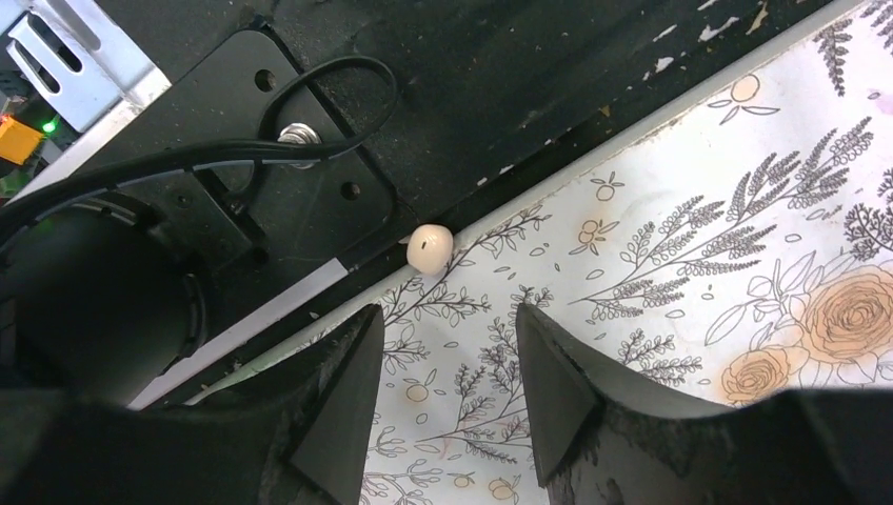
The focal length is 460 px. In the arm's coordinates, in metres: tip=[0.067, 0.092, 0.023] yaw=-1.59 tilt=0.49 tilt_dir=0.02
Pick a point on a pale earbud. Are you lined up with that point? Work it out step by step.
Pale earbud: at (429, 251)
Going straight down, the gripper lands at: (450, 282)
Gap right in the image ≈ -0.007 m
Gap up in the image ≈ 0.015 m
Image right, in the arm's axes = (cos(yaw), sin(yaw)) = (cos(-1.59), sin(-1.59)) = (-0.019, -1.000)
Image up, in the arm's axes = (-sin(yaw), cos(yaw)) = (1.000, -0.019)
Move = gap right × image right + gap up × image up = -0.007 × (-0.019, -1.000) + 0.015 × (1.000, -0.019) = (0.015, 0.007) m
Goal = tip + move = (0.067, 0.092) + (0.015, 0.007) = (0.082, 0.099) m
Length of the move = √(0.015² + 0.007²) = 0.017 m
Lined up (within 0.02 m)? 0.017 < 0.02, so yes
